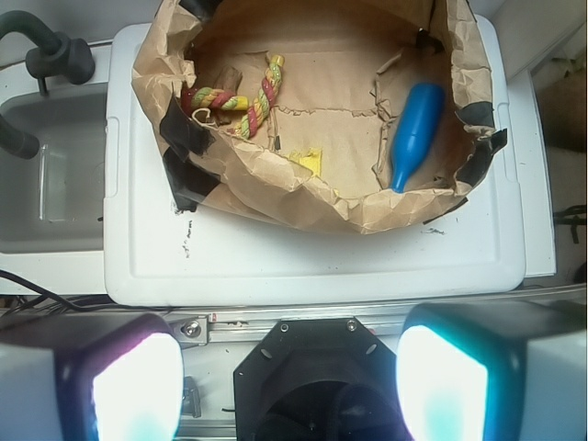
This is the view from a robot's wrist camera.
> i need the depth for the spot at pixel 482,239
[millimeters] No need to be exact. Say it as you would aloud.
Two hundred ninety-one millimetres.
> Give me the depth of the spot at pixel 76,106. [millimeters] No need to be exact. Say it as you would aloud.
Three hundred thirty-one millimetres.
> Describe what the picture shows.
A torn brown paper bag holding a colourful rope and a blue bottle-shaped object sits on a white surface beside a grey sink, with gripper parts glowing at the bottom.
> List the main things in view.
paper bag, rope, blue bottle-shaped object, white lid, sink, faucet
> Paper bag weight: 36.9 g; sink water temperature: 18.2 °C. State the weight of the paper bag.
36.9 g
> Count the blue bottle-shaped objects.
one
